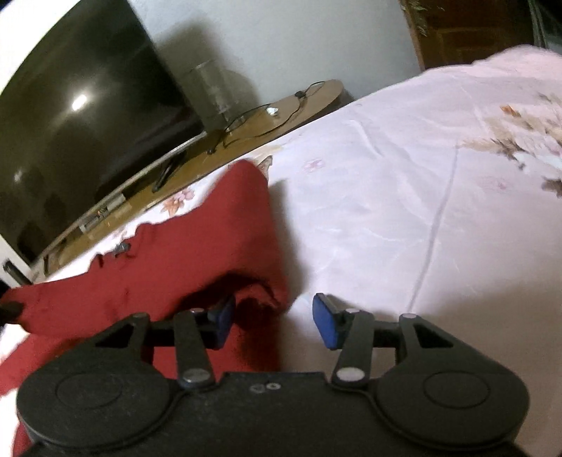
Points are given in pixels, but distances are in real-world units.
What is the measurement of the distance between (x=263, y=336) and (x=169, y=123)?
803 mm

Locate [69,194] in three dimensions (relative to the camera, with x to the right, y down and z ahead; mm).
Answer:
(-804, -166, 801)

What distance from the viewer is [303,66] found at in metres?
0.92

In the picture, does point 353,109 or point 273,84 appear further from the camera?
point 273,84

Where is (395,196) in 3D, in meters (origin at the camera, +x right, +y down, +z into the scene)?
(0.099, -0.033, 0.198)

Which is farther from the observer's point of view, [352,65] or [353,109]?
[352,65]

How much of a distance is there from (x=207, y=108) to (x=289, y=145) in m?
0.60

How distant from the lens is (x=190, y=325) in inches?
3.27

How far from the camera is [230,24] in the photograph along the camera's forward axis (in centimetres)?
76.9

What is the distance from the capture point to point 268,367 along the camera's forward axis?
0.450ft

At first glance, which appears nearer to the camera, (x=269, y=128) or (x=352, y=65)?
(x=269, y=128)

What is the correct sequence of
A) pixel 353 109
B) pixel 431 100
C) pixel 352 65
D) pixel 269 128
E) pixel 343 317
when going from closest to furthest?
pixel 343 317
pixel 431 100
pixel 353 109
pixel 269 128
pixel 352 65

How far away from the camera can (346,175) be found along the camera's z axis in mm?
247

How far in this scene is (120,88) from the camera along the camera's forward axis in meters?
0.63

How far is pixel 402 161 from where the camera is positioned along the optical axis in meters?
0.23

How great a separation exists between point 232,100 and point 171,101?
0.832ft

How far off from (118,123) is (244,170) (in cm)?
74.1

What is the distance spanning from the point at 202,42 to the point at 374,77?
2.496 feet

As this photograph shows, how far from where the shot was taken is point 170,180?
794mm

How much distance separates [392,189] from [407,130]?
0.11m

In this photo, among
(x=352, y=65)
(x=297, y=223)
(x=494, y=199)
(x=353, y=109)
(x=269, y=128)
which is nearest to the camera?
(x=494, y=199)

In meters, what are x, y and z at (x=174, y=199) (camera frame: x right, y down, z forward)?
(-0.159, -0.060, 0.400)

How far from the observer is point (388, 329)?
0.09 m
